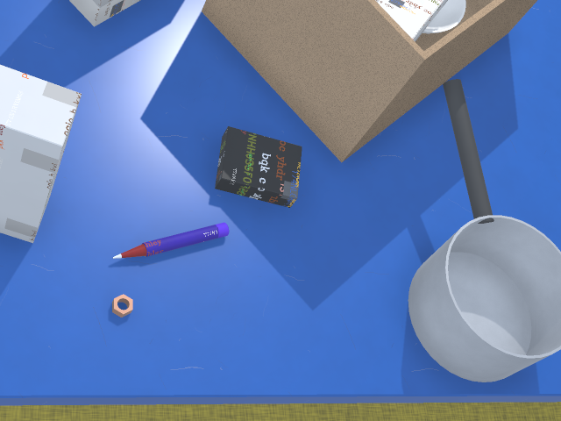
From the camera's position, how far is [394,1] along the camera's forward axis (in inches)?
48.27

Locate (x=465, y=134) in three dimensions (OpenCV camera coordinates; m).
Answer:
(0.213, -0.088, 1.122)

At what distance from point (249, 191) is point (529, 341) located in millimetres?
380

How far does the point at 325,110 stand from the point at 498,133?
0.911 ft

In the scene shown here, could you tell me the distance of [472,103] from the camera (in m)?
1.304

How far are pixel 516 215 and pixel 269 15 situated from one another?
40.8cm

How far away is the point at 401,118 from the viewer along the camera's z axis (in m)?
1.249

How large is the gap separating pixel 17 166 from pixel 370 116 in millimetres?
414

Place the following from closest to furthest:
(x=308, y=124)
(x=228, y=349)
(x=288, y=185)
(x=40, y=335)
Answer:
1. (x=40, y=335)
2. (x=228, y=349)
3. (x=288, y=185)
4. (x=308, y=124)

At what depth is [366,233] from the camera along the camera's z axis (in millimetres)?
1150

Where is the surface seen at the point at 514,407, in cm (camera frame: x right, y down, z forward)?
(48.0, 40.4, 199.3)

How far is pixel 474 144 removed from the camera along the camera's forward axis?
1.123 meters

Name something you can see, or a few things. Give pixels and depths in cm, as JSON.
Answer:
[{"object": "pot", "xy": [486, 281], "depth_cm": 117.4}, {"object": "marker", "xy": [177, 241], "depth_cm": 104.2}]

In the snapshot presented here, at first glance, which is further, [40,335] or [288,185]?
[288,185]

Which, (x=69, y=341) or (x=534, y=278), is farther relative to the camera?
(x=534, y=278)

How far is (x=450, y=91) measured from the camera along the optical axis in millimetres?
1136

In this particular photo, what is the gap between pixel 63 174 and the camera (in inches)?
41.27

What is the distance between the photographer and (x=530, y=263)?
3.782 ft
